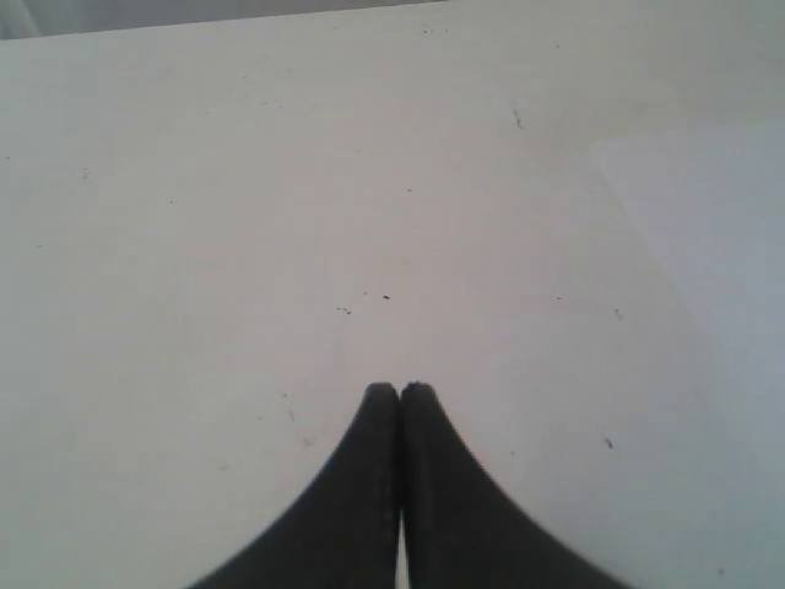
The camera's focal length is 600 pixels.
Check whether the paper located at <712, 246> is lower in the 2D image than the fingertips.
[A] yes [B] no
B
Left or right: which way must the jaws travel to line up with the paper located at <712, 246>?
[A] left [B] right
B
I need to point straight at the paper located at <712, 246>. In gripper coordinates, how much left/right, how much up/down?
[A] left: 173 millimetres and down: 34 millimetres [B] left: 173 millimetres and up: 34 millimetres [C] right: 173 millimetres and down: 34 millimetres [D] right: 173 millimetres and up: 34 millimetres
C
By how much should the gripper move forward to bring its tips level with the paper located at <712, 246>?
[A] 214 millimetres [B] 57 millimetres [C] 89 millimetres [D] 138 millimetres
A
